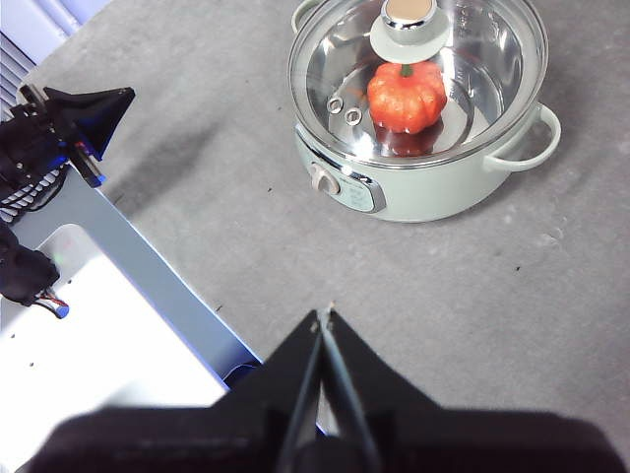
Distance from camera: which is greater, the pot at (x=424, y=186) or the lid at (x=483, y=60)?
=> The lid
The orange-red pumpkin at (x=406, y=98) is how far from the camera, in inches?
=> 17.4 in
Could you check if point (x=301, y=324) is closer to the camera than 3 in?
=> No
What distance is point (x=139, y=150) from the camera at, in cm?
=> 62.1 cm
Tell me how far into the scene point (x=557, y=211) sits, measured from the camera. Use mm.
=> 476 mm
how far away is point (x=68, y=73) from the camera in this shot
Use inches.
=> 27.9 in
